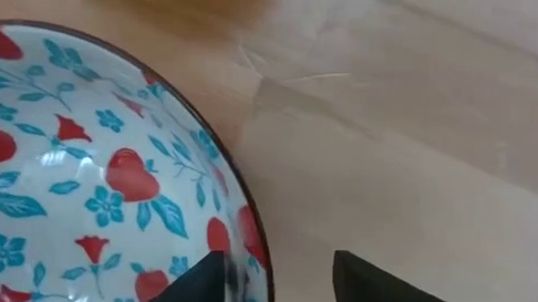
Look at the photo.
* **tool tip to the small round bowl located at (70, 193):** 0.07m
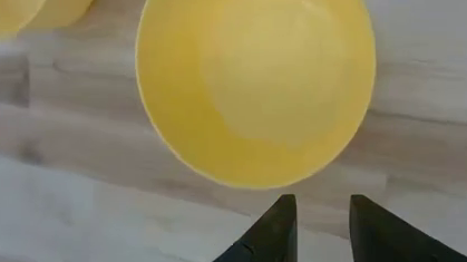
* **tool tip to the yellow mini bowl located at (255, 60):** 0.13m
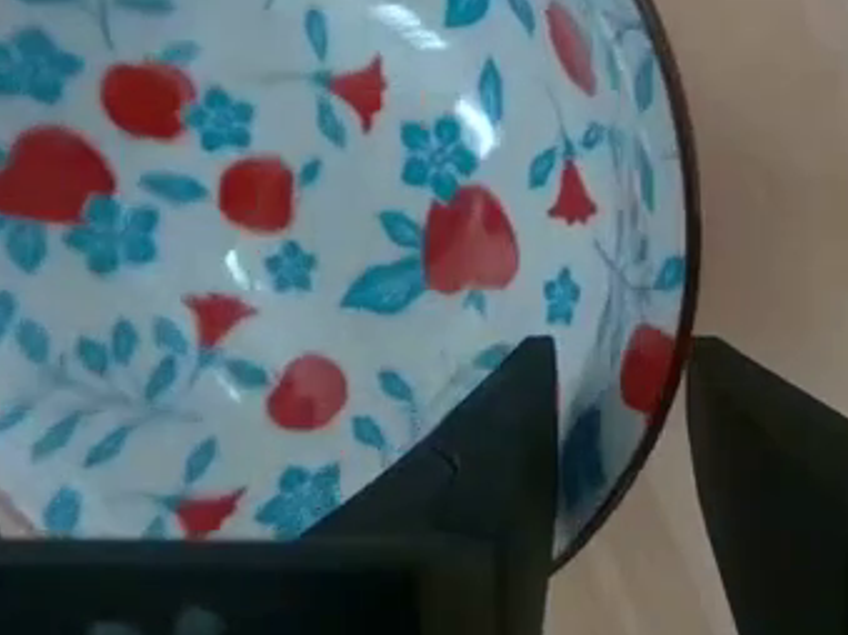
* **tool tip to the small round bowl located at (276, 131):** 0.08m
